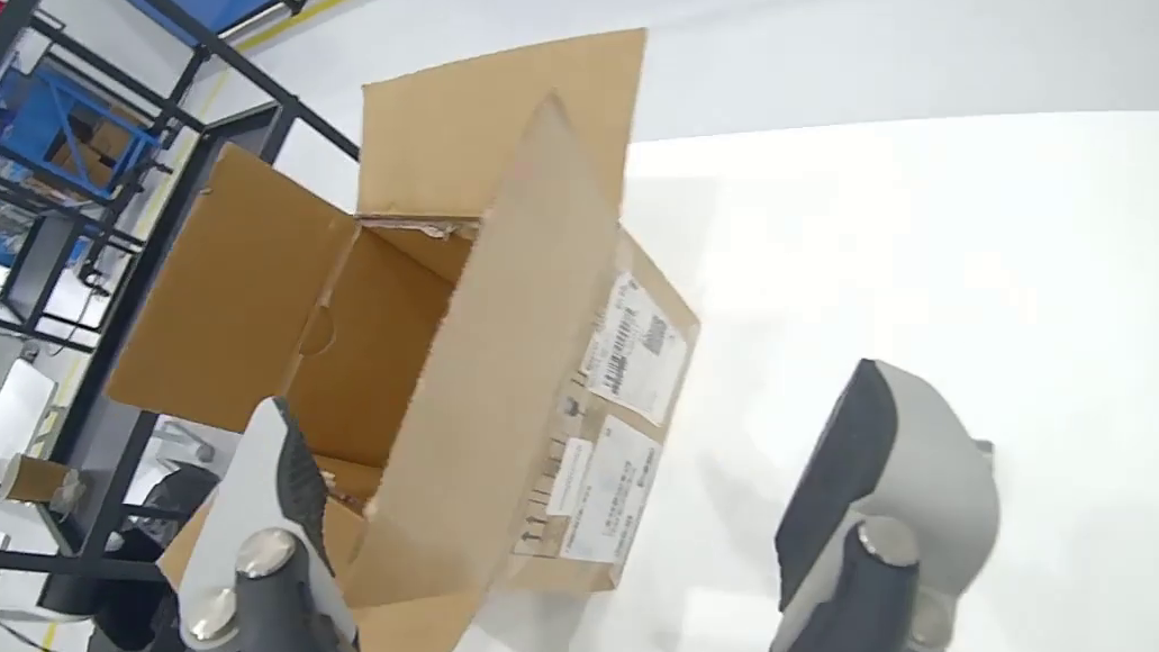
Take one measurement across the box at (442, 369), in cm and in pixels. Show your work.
Actual size ≈ 42.5 cm
Edges: (188, 418), (696, 321)
Size in the image = √((696 − 188)² + (418 − 321)²) = 517 px
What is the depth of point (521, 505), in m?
0.318
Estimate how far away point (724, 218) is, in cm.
48.5
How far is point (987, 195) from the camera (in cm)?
37.7
